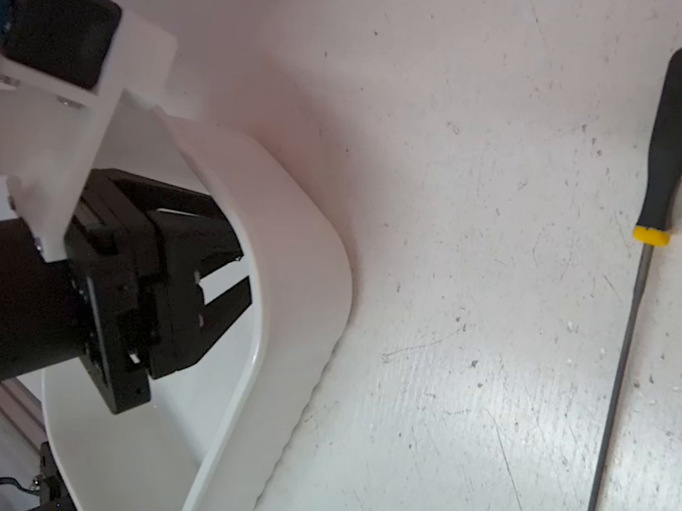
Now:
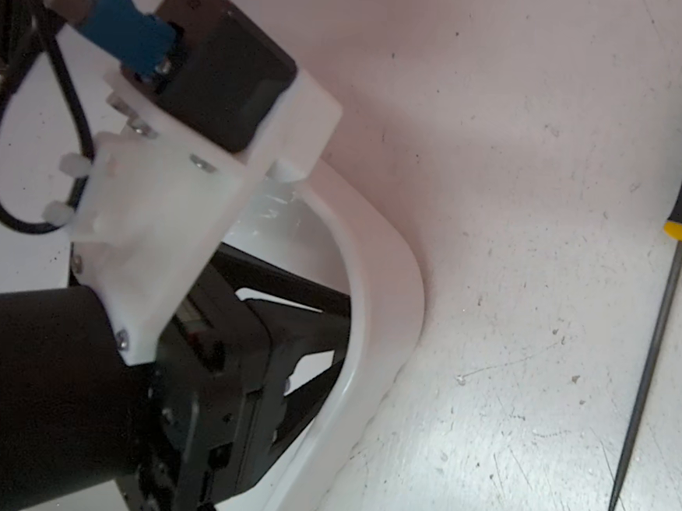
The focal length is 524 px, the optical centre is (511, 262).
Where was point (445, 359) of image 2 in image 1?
[372, 339]
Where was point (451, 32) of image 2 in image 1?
[371, 31]
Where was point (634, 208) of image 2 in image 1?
[521, 206]
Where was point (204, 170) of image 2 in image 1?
moved
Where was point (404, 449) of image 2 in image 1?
[344, 416]
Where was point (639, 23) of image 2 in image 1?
[525, 22]
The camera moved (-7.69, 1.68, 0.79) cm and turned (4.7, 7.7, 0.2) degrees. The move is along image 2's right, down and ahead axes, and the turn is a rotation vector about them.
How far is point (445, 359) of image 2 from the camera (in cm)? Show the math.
In image 1: (372, 339)
Lens distortion: small
Corrected for the turn = (372, 339) rotated by (-4.7, -7.7, -0.2) degrees = (291, 389)
Parallax in x = 291 - 445 = -154 px
Pixels from centre = 291 - 511 = -220 px
Depth = (focal length · move right - pixels from centre · move ahead) / parallax = (524 · (-7.69) - (-220) · 0.79) / (-154) = (-4029.56 - (-173.8)) / (-154) = -3855.76 / (-154) = 25.0 cm
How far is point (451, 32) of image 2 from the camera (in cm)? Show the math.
In image 1: (371, 31)
Lens distortion: small, but non-square pixels can throw off triangulation
Depth by eye ≈ 25.0 cm
